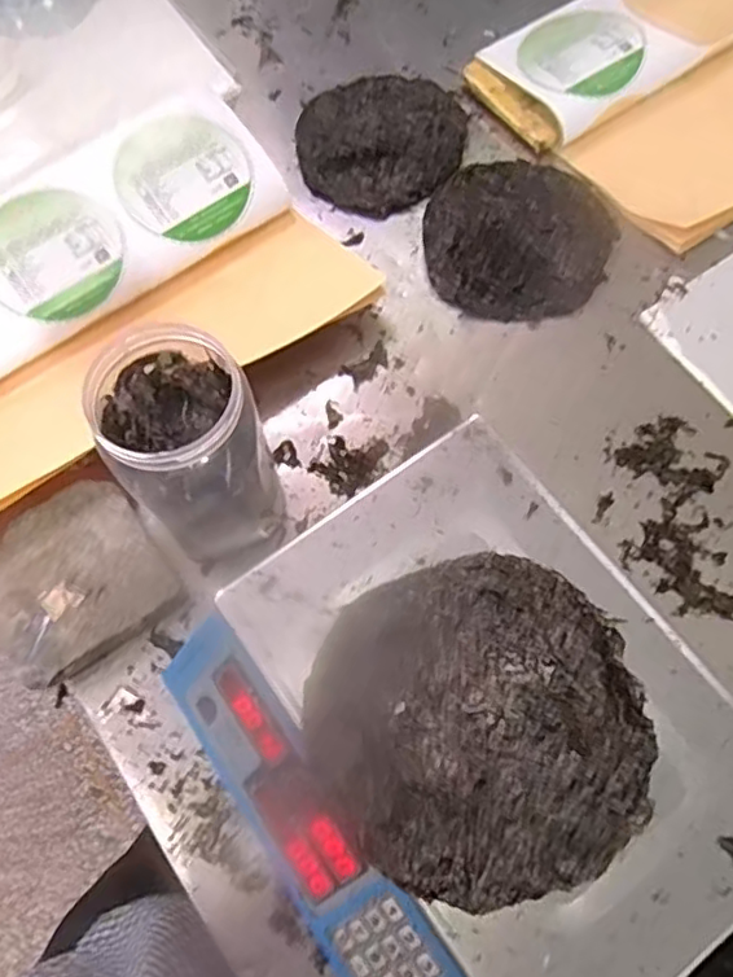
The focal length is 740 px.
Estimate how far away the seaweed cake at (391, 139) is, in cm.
85.7
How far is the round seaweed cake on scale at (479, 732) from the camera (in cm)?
43.6
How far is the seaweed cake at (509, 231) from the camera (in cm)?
80.2
